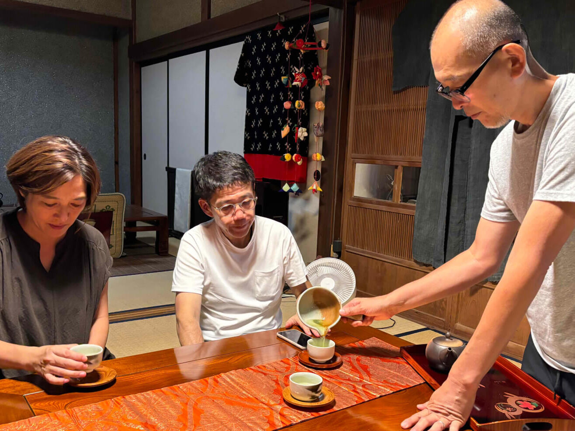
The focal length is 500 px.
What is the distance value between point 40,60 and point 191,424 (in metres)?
7.80

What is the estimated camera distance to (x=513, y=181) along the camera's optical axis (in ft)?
3.85

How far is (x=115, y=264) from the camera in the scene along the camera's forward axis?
16.6ft

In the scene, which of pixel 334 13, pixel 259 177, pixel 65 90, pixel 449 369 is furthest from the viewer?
pixel 65 90

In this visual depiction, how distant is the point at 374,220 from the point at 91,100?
5.84 metres

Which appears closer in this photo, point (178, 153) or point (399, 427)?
point (399, 427)

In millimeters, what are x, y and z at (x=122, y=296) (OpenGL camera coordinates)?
(-1301, -639, -3959)

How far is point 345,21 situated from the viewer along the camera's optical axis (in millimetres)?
3924

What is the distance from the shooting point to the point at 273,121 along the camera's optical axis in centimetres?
458

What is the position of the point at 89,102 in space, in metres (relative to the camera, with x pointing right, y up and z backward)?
(-3.14, 1.79, -7.94)

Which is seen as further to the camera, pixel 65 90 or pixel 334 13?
pixel 65 90

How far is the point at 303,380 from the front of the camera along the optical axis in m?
1.16

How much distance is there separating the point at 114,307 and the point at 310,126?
7.28 ft

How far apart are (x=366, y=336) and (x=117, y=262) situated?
406cm

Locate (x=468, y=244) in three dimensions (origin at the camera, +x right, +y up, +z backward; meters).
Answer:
(1.16, -0.18, -3.22)

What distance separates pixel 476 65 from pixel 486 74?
1.1 inches

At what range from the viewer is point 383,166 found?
383cm

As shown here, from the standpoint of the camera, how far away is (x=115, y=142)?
8.26m

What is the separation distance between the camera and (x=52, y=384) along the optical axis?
1200 millimetres

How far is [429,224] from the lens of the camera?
3451 millimetres

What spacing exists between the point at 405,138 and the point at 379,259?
947mm

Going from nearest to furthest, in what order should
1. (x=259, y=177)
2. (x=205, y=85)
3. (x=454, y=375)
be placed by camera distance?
(x=454, y=375) < (x=259, y=177) < (x=205, y=85)

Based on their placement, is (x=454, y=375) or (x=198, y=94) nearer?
(x=454, y=375)
